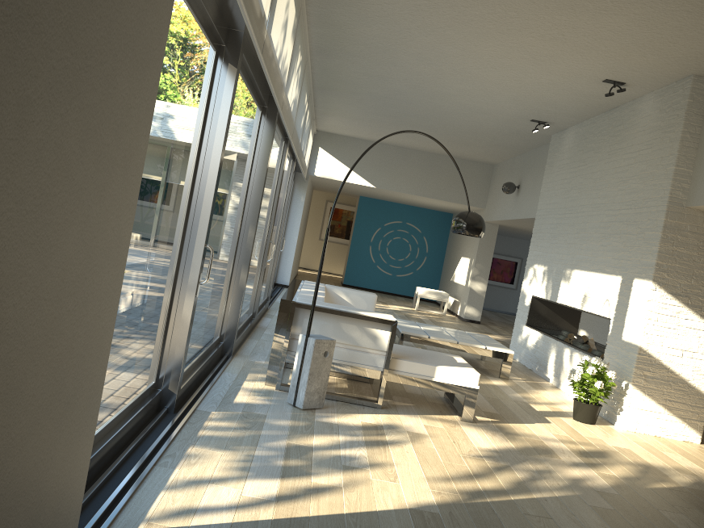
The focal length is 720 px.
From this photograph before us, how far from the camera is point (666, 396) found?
6105mm

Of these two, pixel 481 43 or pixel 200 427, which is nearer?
pixel 200 427

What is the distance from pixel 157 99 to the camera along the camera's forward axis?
299 centimetres

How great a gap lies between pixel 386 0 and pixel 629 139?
300 centimetres

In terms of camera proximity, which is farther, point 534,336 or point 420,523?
point 534,336

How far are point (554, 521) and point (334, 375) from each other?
2757 millimetres

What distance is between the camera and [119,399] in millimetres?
3339

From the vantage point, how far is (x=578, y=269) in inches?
307

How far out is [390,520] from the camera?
10.2 ft

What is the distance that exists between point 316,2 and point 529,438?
12.7 ft

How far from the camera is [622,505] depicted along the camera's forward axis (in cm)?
397

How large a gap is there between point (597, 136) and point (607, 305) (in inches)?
84.4

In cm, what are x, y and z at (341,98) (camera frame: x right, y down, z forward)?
(-15, -231, 997)

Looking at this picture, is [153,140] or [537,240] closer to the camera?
[153,140]

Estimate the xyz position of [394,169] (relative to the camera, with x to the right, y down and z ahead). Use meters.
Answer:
(0.81, -1.79, 13.63)

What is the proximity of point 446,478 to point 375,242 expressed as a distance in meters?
13.4

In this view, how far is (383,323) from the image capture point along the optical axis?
5130mm

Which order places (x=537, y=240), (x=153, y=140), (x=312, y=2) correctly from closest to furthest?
1. (x=153, y=140)
2. (x=312, y=2)
3. (x=537, y=240)

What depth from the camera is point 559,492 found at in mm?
3989

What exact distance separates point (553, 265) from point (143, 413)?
6.12 metres

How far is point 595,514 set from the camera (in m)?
3.73

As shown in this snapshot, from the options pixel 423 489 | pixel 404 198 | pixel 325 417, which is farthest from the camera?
pixel 404 198

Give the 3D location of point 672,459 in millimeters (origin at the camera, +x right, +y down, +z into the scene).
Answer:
(2372, 1450, 5347)
